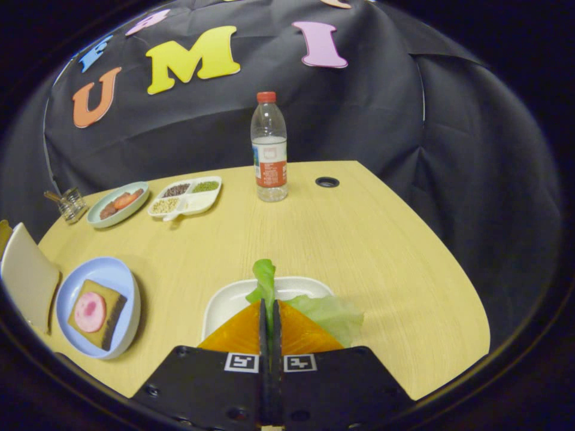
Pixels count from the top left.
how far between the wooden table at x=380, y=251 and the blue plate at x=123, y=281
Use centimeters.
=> 37.2 centimeters
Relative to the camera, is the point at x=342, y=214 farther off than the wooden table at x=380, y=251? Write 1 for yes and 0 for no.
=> 1
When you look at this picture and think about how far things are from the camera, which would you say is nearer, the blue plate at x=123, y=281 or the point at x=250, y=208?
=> the blue plate at x=123, y=281
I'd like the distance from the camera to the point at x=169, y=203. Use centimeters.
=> 37.9 centimeters
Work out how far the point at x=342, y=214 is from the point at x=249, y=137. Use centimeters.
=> 48.6 centimeters
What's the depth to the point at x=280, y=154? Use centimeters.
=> 32.7 centimeters
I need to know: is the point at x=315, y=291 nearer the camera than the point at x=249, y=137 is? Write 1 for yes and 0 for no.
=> 1
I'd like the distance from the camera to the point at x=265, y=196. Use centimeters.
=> 37.8 centimeters
